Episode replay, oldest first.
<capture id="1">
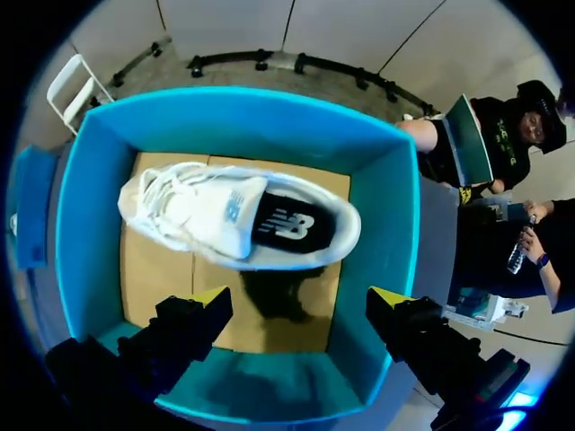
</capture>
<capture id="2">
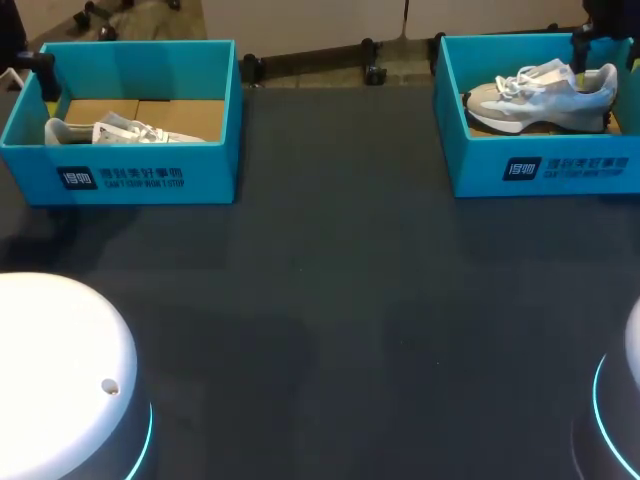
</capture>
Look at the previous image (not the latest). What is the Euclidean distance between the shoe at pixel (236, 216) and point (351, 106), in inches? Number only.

56.3

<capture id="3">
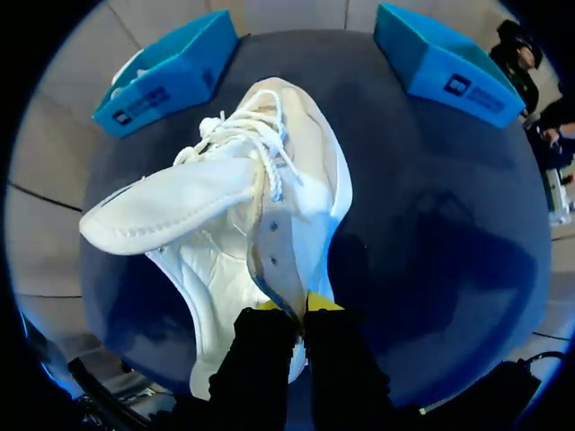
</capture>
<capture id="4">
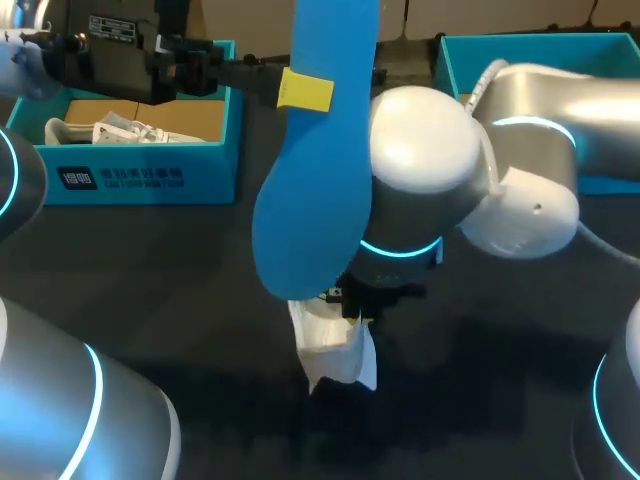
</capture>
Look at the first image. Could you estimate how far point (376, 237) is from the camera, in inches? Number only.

7.7

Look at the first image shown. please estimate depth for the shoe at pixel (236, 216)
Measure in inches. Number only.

5.0

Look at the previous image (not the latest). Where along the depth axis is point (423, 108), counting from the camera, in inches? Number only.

10.6

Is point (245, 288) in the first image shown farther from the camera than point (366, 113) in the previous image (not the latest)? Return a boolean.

False

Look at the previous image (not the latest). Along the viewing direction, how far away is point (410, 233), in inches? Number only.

9.2

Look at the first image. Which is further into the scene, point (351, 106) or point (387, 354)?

point (351, 106)

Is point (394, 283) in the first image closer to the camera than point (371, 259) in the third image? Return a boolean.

True

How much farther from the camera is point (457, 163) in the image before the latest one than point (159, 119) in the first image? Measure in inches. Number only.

4.2

